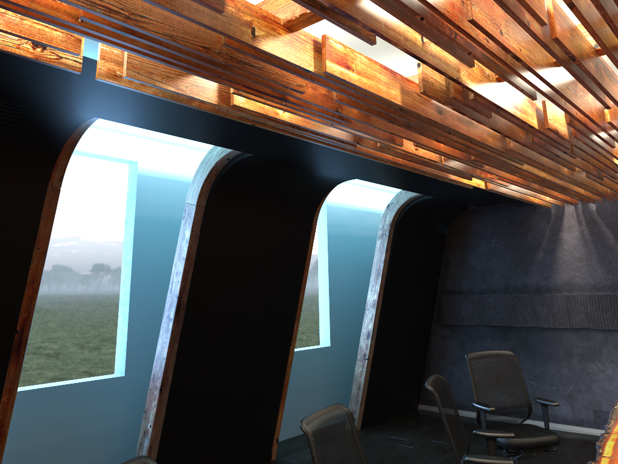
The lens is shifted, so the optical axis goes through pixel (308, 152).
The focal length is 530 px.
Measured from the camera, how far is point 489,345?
25.6 feet

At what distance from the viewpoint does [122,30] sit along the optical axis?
218 cm

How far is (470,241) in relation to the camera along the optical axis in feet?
27.2

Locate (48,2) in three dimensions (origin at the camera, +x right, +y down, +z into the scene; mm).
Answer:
(-1002, -576, 2037)

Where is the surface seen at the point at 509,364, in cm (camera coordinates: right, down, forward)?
(202, 212, 532)

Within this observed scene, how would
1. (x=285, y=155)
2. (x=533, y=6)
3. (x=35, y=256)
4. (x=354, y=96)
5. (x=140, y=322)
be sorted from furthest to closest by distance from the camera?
(x=140, y=322) > (x=285, y=155) > (x=35, y=256) > (x=354, y=96) > (x=533, y=6)

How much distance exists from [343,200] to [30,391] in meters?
5.17

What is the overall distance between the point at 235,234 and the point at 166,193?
50.5 inches

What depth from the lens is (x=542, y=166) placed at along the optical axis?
496cm

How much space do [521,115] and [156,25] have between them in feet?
7.82

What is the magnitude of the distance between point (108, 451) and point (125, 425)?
257mm

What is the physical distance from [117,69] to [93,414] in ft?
12.7

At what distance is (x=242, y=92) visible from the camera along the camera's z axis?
2869 mm

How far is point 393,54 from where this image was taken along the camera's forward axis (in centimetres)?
398

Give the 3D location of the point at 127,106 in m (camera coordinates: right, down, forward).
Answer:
(-1.18, -0.30, 3.43)

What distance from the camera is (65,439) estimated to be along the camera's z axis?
15.9 ft

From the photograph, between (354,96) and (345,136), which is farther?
(345,136)

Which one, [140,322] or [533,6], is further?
[140,322]

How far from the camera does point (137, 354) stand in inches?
217

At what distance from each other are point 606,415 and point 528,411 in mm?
2414

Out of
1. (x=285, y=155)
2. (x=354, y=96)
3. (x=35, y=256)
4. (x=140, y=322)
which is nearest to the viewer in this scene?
(x=354, y=96)

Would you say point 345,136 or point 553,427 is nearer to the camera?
point 345,136

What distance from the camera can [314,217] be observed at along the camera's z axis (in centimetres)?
619
